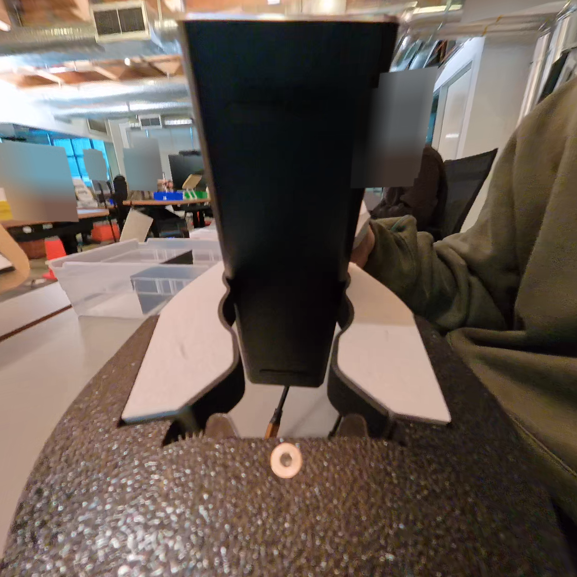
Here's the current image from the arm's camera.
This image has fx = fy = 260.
Input: distance camera pixel column 206, row 133
[inches] Round it.
Output: 3
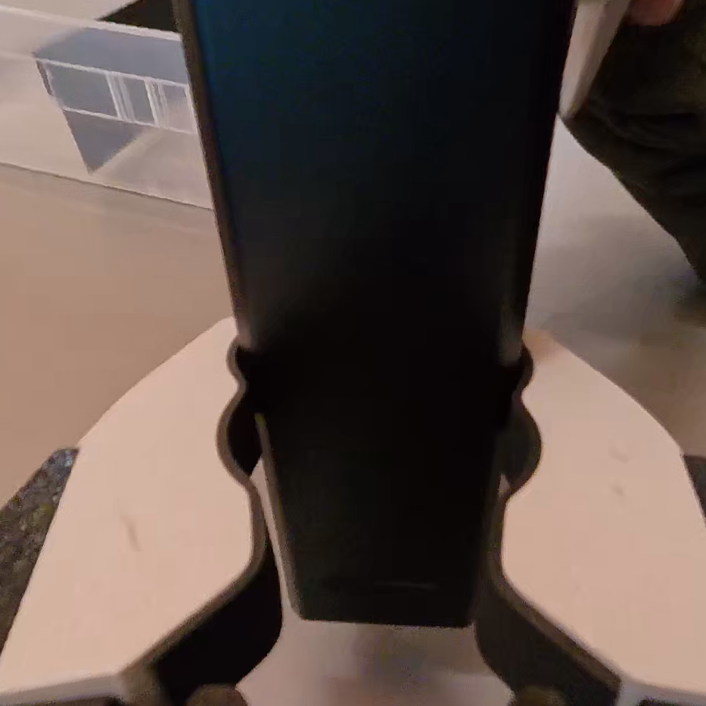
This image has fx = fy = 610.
Input: distance camera pixel column 7, row 626
[inches] Round it.
Output: 3
